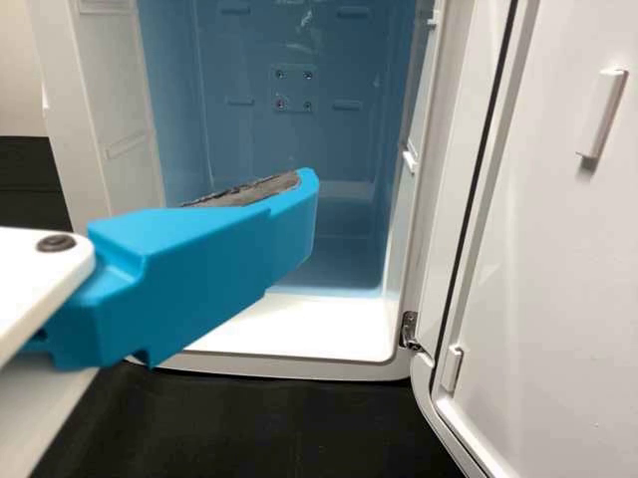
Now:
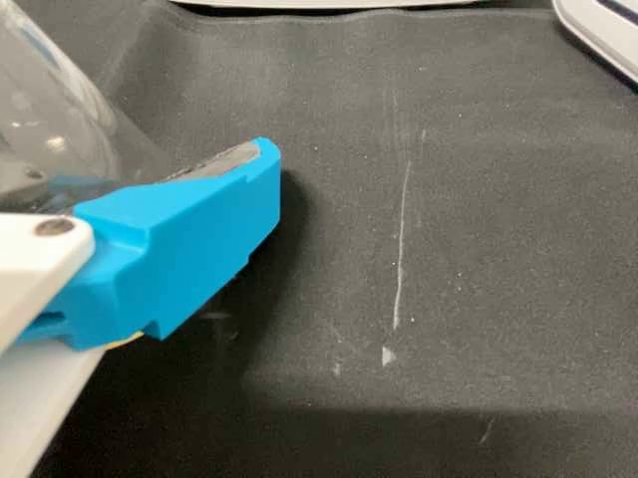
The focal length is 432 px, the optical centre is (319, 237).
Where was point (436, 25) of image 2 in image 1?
[338, 399]
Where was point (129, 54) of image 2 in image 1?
[96, 424]
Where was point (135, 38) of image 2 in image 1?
[104, 404]
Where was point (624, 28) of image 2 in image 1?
[460, 443]
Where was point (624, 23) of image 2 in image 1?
[459, 439]
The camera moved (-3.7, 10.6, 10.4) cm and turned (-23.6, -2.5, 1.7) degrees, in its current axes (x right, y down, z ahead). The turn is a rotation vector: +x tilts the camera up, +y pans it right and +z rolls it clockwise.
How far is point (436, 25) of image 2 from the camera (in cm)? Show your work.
Same point in image 1: (338, 399)
Lens distortion: small
Corrected for the turn = (338, 399) rotated by (23.6, 2.5, -1.7) degrees = (357, 213)
Shift in y = 213 - 25 = 188 px
Pixels from centre = 213 - 237 = -24 px
Depth = (focal length * move down - pixels from centre * move ahead) / shift = (432 * 10.6 - (-24) * 10.4) / 188 = (4579.2 - (-249.6)) / 188 = 4828.8 / 188 = 25.7 cm
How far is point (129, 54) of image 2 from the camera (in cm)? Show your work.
Same point in image 1: (96, 424)
Lens distortion: small
Corrected for the turn = (96, 424) rotated by (23.6, 2.5, -1.7) degrees = (139, 239)
Shift in y = 239 - 54 = 185 px
Pixels from centre = 239 - 237 = 2 px
Depth = (focal length * move down - pixels from centre * move ahead) / shift = (432 * 10.6 - 2 * 10.4) / 185 = (4579.2 - 20.8) / 185 = 4558.4 / 185 = 24.6 cm
